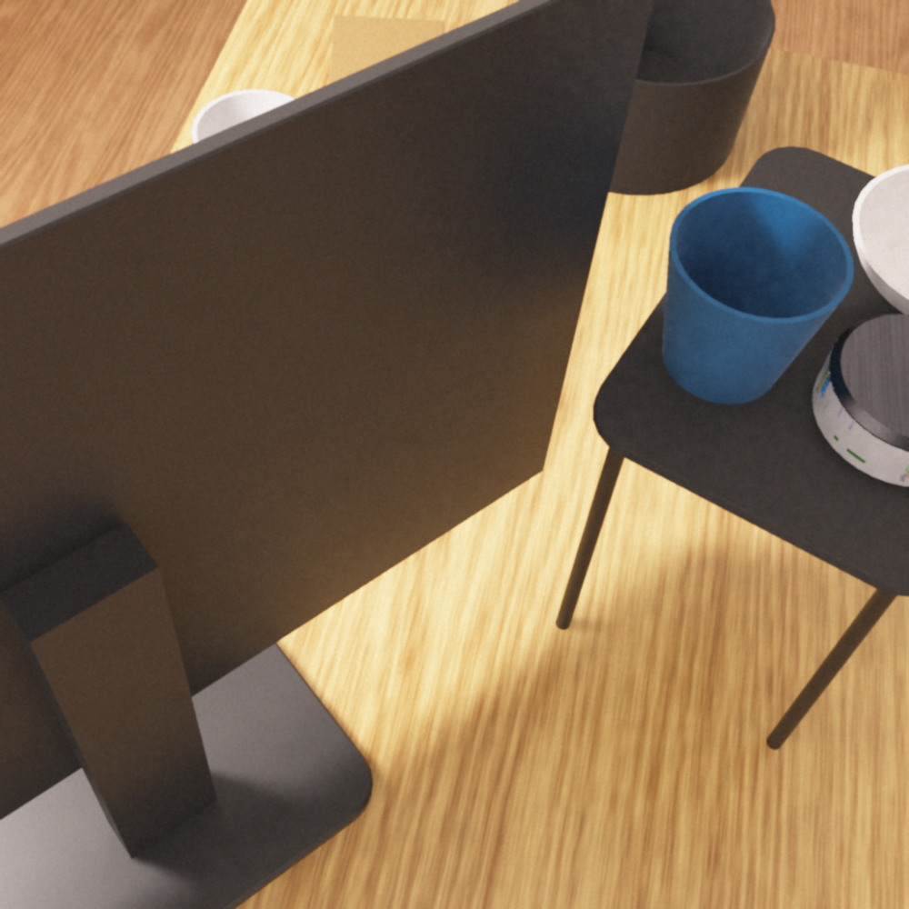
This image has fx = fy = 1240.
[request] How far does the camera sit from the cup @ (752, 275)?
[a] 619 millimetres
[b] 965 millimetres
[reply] a
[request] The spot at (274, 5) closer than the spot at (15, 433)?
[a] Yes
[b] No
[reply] b
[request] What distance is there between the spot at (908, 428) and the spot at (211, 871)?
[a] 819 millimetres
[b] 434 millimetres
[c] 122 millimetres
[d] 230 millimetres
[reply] b
